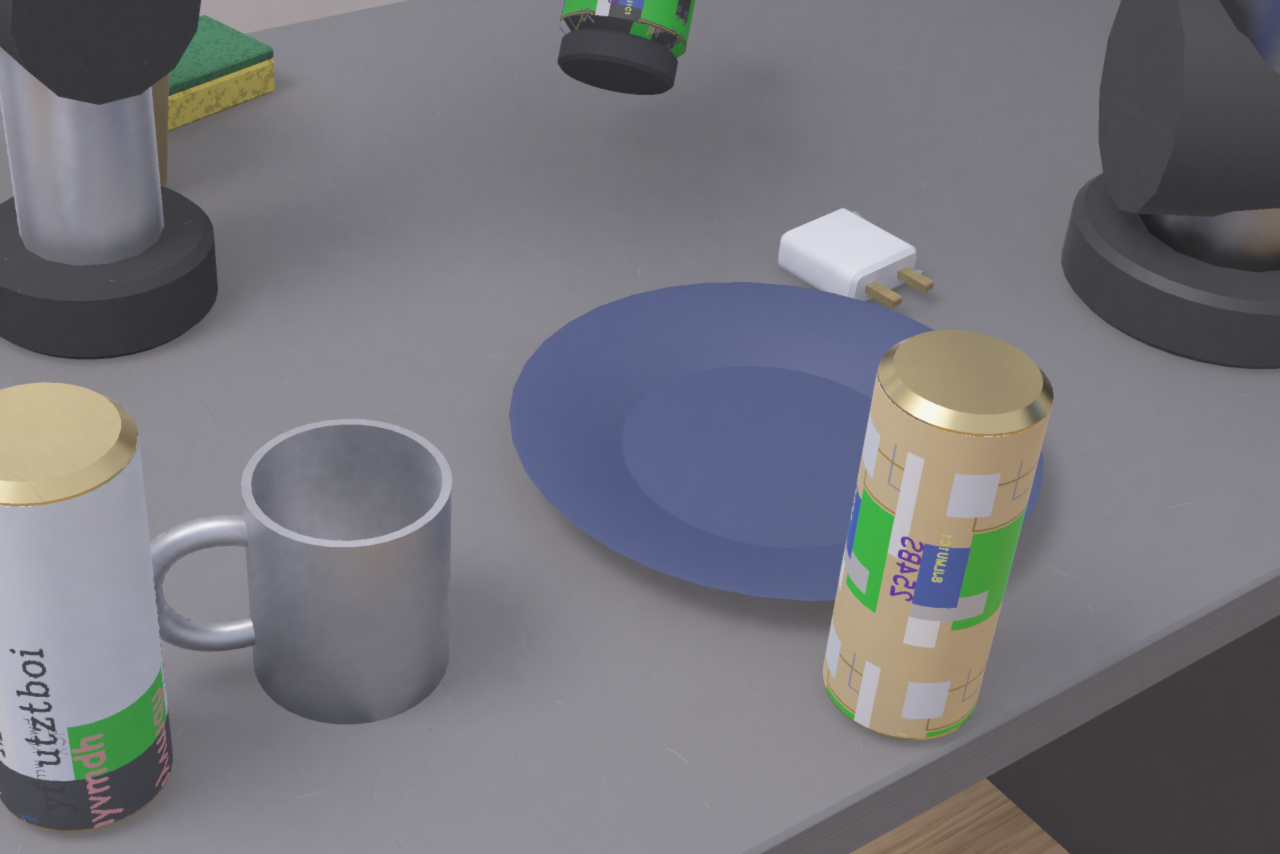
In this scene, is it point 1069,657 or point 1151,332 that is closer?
point 1069,657

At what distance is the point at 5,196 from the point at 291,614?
14.77 inches

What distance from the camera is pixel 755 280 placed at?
33.03 inches

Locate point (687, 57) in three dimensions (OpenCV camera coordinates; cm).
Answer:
(2.7, -20.9, 103.0)

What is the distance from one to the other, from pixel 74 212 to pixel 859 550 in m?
0.355

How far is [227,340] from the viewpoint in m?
0.768

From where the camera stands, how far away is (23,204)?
0.735 m

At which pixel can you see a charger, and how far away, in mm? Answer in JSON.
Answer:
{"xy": [851, 258], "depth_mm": 823}

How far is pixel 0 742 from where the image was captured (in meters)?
0.530

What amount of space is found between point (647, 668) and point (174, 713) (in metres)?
0.158

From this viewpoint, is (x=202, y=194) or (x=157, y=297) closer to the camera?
(x=157, y=297)

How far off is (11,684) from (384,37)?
589 millimetres

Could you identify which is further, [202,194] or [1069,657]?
[202,194]

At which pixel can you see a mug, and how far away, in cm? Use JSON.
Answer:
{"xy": [330, 596], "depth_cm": 56.1}

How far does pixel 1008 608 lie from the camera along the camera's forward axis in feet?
2.184

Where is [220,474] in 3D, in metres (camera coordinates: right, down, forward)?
(-0.160, 0.018, 0.695)

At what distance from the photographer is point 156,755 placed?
1.807 feet

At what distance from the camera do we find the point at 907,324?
78.5 cm

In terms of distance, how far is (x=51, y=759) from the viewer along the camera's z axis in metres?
0.526
